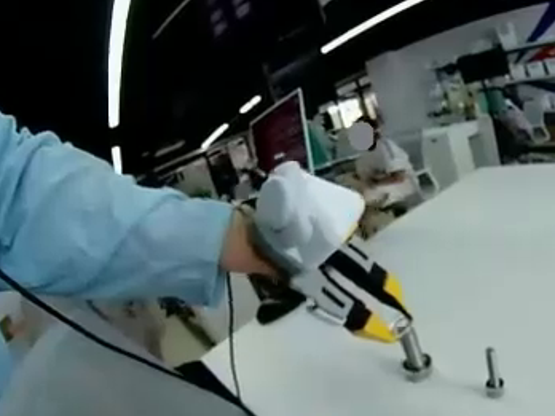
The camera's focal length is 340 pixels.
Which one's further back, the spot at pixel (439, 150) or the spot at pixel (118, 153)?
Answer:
The spot at pixel (118, 153)
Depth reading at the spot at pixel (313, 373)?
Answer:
0.422 meters
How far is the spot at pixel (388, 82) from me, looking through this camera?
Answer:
5.774 meters
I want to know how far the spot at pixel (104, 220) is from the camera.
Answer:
0.270 meters
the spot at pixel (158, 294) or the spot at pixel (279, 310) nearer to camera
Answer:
The spot at pixel (158, 294)
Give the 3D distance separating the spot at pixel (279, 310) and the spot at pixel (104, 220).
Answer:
0.450 meters
